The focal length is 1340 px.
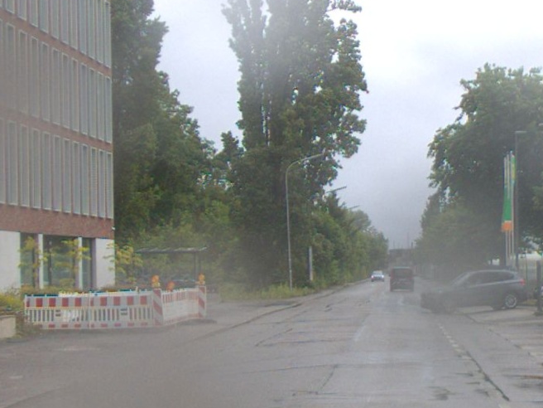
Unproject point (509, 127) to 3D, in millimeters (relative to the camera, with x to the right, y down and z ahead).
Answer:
(12747, -3957, 71046)

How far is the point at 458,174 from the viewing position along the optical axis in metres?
71.7

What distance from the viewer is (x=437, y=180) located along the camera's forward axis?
74615mm

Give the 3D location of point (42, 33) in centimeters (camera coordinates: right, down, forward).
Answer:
(-898, -638, 5476)

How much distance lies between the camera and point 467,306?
5356 centimetres

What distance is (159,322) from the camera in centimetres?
3961

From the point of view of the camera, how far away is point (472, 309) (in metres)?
53.7

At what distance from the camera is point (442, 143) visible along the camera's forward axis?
2885 inches

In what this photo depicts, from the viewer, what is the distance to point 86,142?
6082 cm

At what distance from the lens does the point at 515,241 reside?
64515mm

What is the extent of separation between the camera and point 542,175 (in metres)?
70.8

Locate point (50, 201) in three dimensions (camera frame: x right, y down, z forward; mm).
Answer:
(-8789, -97, 55273)
